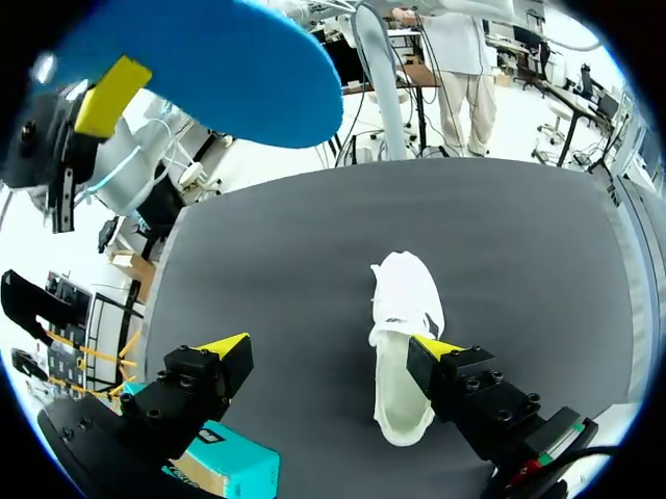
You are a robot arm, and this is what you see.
Q: The spot at (x=292, y=173) nearer to the lens than the spot at (x=209, y=168)? Write 1 for yes and 0 for no.
A: 1
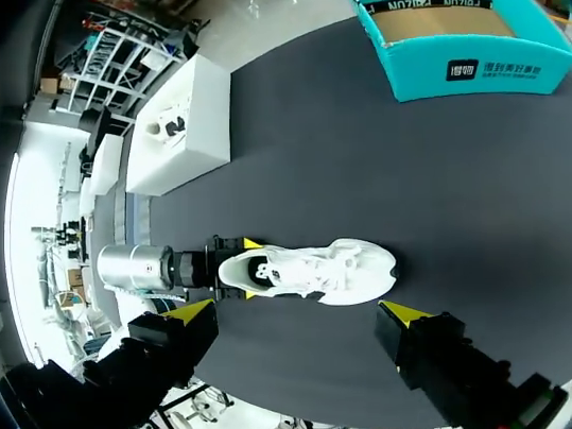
Q: The spot at (x=329, y=400) nearer to the lens than the spot at (x=115, y=195)? Write 1 for yes and 0 for no.
A: 1
